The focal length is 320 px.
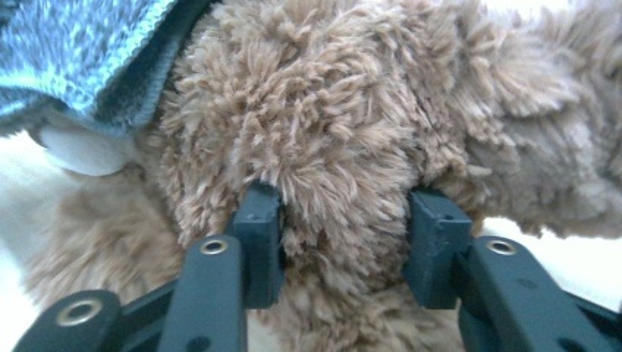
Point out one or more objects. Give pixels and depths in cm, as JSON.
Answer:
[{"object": "bear", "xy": [345, 192], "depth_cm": 8.0}]

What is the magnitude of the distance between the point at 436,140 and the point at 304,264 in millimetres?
48

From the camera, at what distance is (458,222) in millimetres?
71

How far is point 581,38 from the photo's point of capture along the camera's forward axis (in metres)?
0.074

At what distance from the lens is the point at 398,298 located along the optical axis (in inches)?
3.42

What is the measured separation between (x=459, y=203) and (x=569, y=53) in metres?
0.044

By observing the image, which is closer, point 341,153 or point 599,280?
point 341,153

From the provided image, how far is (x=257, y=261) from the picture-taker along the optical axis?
74 mm

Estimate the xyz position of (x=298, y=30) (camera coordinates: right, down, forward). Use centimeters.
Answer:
(-0.3, -3.7, 8.1)

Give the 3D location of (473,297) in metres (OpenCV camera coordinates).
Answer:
(0.034, 0.025, 0.066)

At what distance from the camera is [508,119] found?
0.077 meters

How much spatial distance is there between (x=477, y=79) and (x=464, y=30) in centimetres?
1.3

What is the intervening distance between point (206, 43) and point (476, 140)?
0.253 ft

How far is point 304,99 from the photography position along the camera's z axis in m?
0.080

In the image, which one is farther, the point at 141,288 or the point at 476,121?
the point at 141,288

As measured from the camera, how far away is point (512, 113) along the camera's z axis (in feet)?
0.248

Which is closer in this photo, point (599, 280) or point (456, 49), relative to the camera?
point (456, 49)

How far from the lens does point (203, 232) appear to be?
0.097 metres
